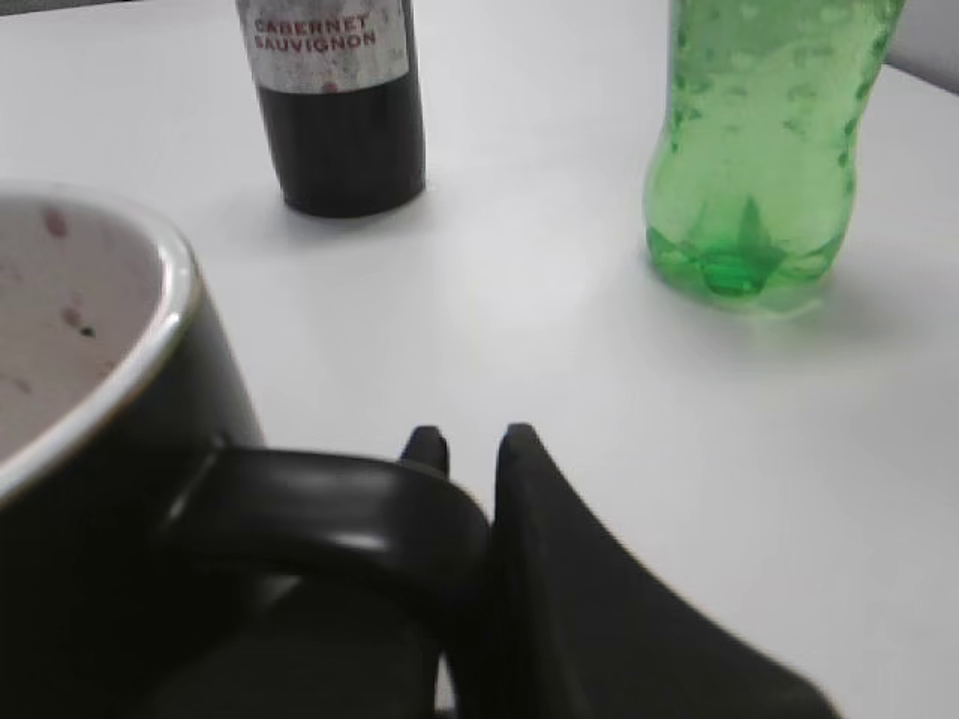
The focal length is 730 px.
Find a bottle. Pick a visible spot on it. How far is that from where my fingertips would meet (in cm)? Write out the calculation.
Where the fingertips would meet: pixel (475, 486), depth ≈ 12.1 cm
Bottle: pixel (331, 60), depth ≈ 24.2 cm
Ahead = object depth - fingertip depth = 24.2 - 12.1 = 12.1 cm
Right of the fingertips ≈ -4.8 cm
Down from the fingertips ≈ -11.4 cm
Straight-line distance = sqrt(ahead^2 + right^2 + down^2) = sqrt(12.1^2 + (-4.8)^2 + (-11.4)^2) = 17.3 cm
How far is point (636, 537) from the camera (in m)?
0.158
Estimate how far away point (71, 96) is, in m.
0.410
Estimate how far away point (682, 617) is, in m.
0.070
